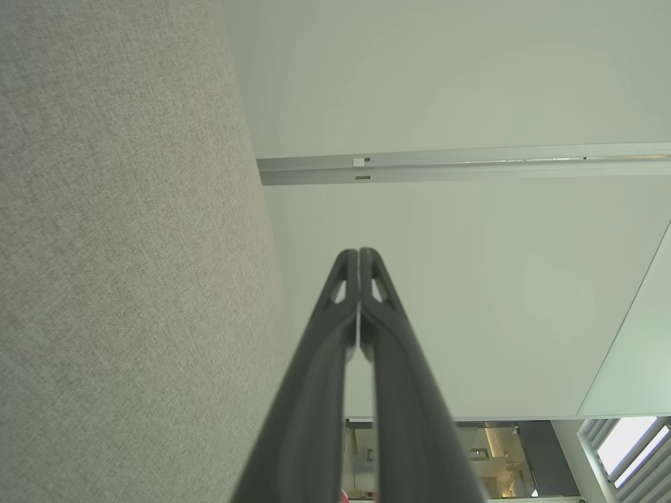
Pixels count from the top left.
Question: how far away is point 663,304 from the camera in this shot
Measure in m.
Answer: 0.827 m.

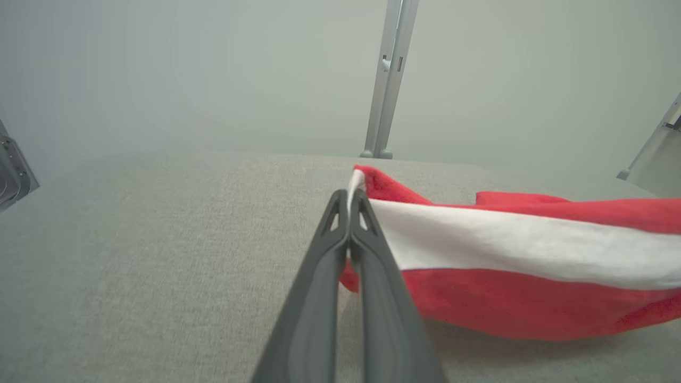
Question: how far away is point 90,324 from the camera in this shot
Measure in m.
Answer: 0.173 m.

